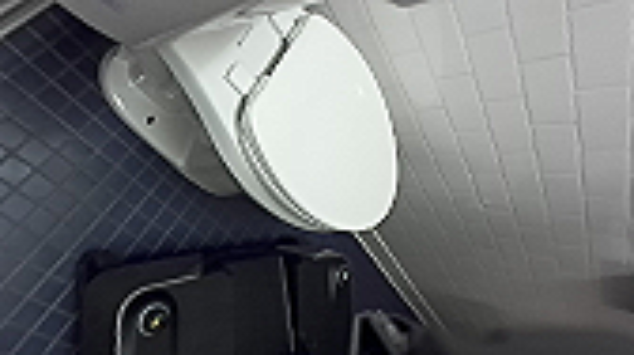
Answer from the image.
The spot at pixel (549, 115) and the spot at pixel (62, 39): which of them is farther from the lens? spot at pixel (62, 39)
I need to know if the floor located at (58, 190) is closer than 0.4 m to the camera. No.
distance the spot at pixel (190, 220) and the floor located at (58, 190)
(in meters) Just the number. 0.318
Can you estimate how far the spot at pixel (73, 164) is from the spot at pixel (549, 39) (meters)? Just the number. 0.989
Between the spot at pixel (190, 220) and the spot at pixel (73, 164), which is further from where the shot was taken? spot at pixel (190, 220)
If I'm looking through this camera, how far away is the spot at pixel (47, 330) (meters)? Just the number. 0.713
